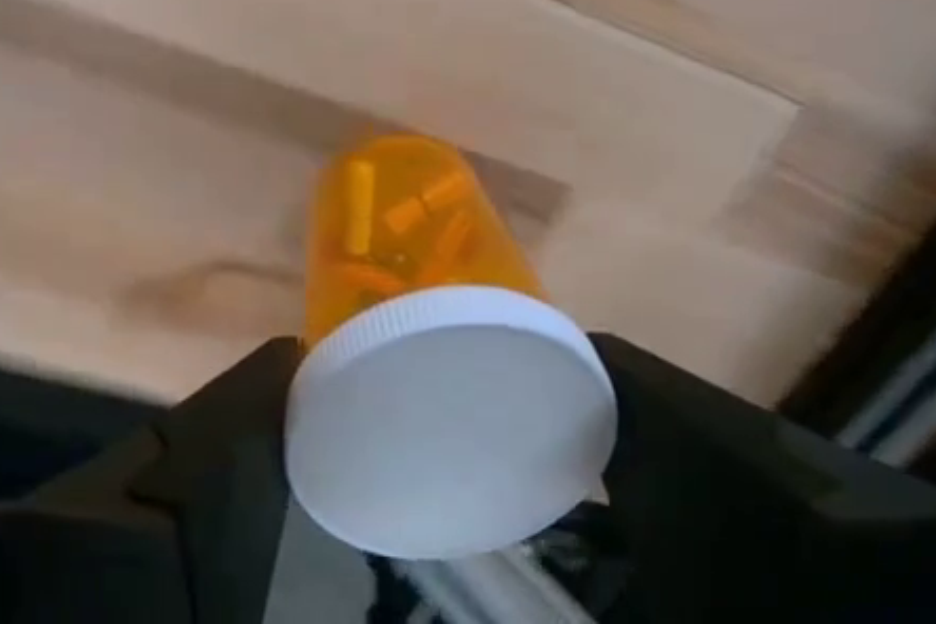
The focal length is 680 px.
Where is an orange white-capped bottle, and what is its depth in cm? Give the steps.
Location: (450, 426)
Opposite edges: (306, 346), (591, 346)
Apparent span = 591 − 306 = 285 px
True span ≈ 3.6 cm
Depth = focal length × true span / apparent span = 680 × 3.6 / 285 = 8.6 cm
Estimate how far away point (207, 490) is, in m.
0.063
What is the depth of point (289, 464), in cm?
8.8
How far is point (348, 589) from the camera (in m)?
0.208
